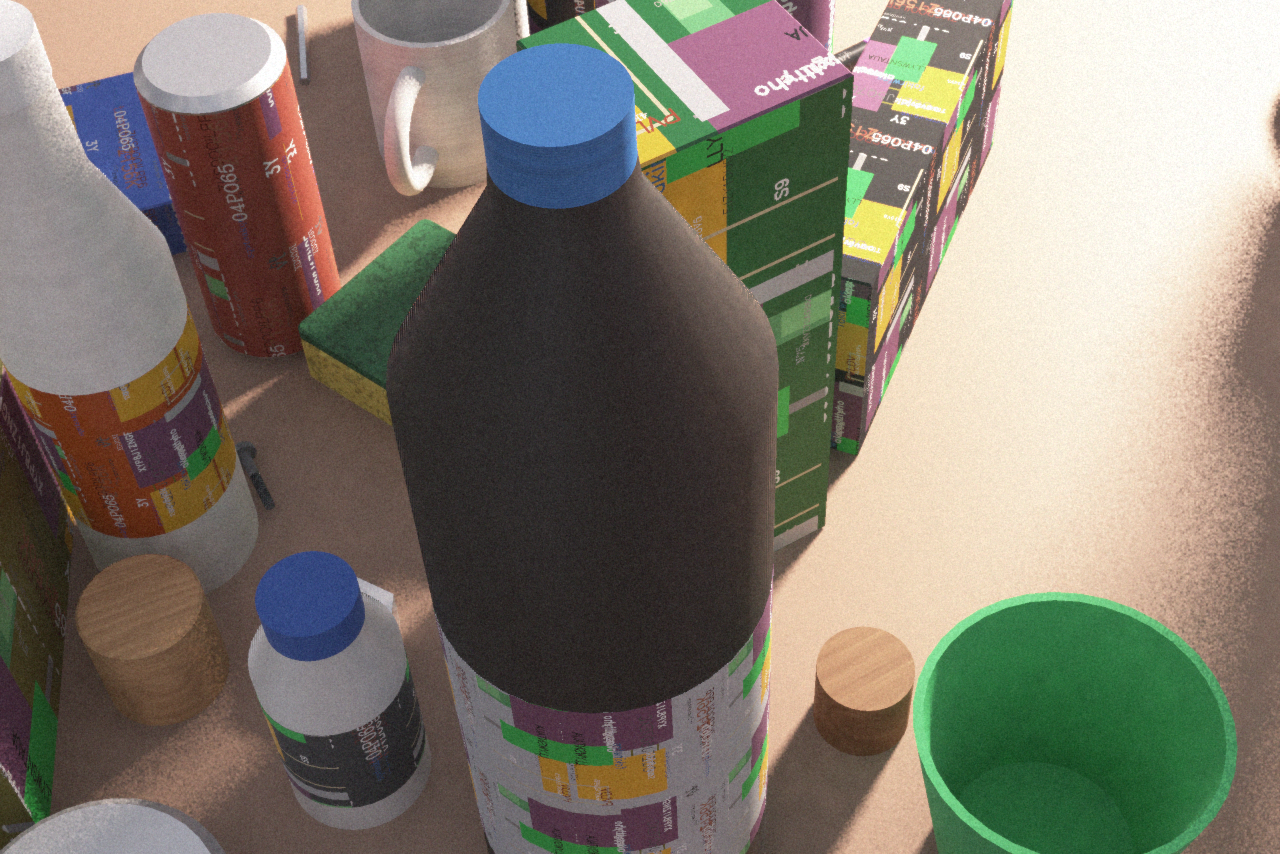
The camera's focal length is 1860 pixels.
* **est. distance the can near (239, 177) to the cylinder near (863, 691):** 28.1 cm
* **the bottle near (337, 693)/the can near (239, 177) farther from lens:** The can
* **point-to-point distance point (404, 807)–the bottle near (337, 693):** 7.5 cm
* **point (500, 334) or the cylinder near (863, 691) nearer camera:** Point (500, 334)
